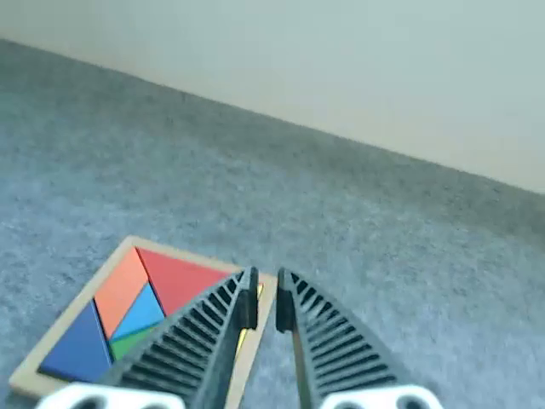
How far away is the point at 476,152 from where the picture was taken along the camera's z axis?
45.8 centimetres

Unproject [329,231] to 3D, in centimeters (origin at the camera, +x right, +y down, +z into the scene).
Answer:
(4.3, 2.4, 34.8)

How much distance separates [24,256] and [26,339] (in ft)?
0.225

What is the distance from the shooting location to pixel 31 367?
0.215 m

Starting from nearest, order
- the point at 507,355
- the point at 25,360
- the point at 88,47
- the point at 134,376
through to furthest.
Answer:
the point at 134,376 → the point at 25,360 → the point at 507,355 → the point at 88,47

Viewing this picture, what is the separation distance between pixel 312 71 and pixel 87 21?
0.980 ft

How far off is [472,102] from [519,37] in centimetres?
7.4

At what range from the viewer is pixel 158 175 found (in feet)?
1.208

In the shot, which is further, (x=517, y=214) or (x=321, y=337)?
(x=517, y=214)

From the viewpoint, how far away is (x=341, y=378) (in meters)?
0.081

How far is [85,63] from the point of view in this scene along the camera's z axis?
1.710 ft

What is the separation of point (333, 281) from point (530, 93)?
304 millimetres

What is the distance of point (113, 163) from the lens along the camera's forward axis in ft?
1.216

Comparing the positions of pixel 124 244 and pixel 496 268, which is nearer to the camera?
pixel 124 244

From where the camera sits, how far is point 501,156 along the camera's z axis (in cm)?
45.4

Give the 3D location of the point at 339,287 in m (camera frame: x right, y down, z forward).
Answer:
(0.044, 0.065, 0.299)

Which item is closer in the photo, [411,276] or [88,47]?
[411,276]

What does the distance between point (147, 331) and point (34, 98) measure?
34.0cm

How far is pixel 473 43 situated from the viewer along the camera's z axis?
39.5 cm

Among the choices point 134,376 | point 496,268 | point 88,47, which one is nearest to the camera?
point 134,376

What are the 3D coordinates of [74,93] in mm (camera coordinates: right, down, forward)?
(-246, -132, 457)

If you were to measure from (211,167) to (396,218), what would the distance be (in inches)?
7.57

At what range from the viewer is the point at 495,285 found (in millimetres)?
331
